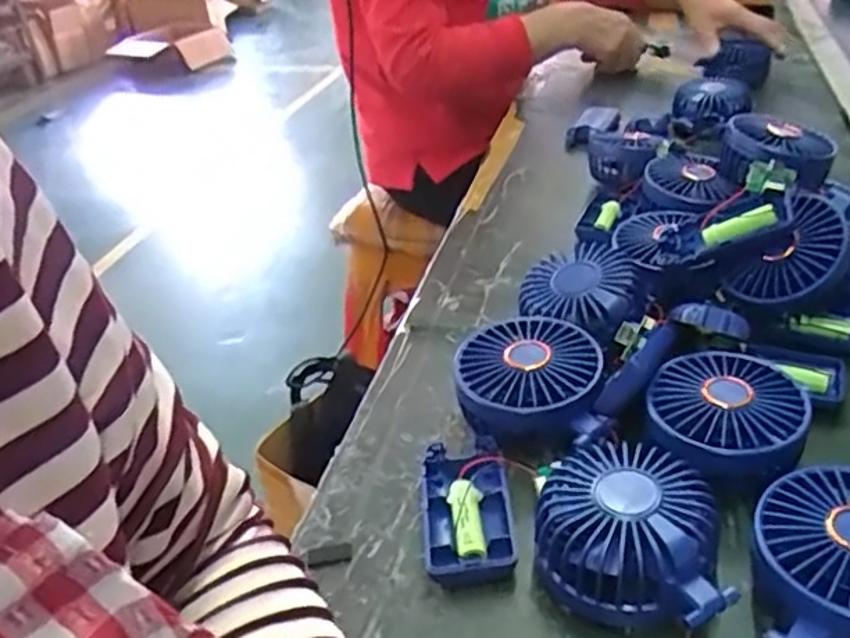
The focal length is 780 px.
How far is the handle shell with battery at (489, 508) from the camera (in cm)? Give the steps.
Edges: (441, 443), (456, 587)
Physical size ≈ 7.8 cm
Size in the image = sqrt((456 - 441)^2 + (587 - 443)^2) = 145 px
Depth = focal length * physical size / size in the image = 780 * 7.8 / 145 = 42.0 cm
